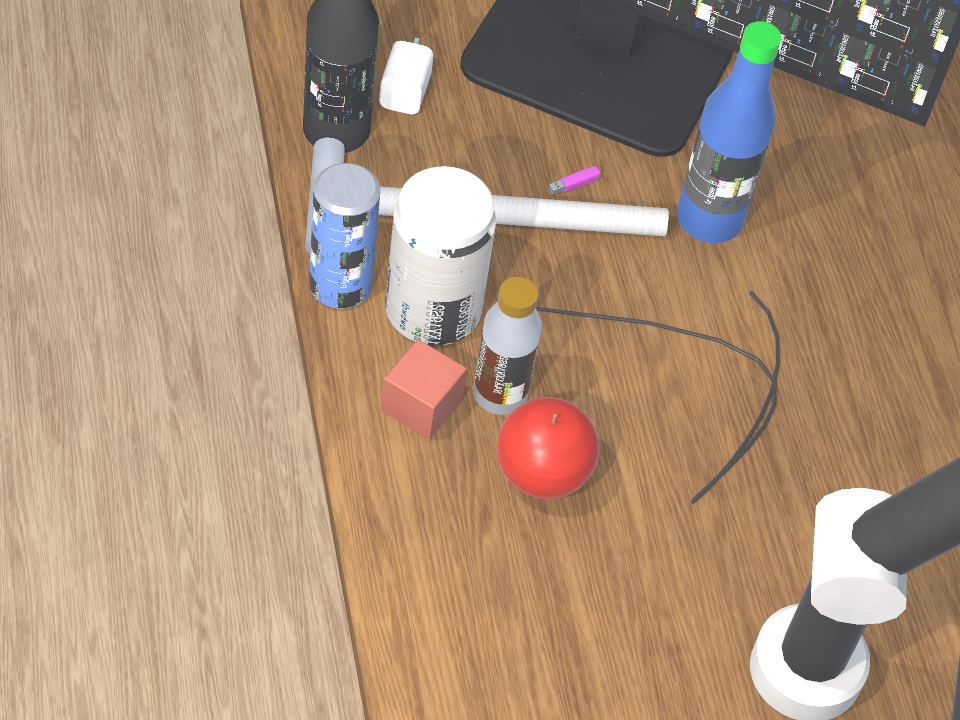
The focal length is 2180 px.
When you look at this picture and think about how far things are from the camera, which would you say is nearer, the spot at (268, 241) or the spot at (575, 323)?
The spot at (575, 323).
How much distance separates the camera from the bottle @ (508, 348)?
1.70 m.
If I drew a straight line from the bottle @ (508, 348) to the can @ (343, 235), how long would it be?
0.16 m.
In this picture, how far from the camera is the plug @ (575, 180)?
1.91 m.
The spot at (727, 154) is how far from the plug @ (575, 180)?
0.16 m.
Say the depth of the can @ (343, 235).
1.73 m.
For this image, is the spot at (363, 121) less than 4.4 m away from the camera?
Yes.
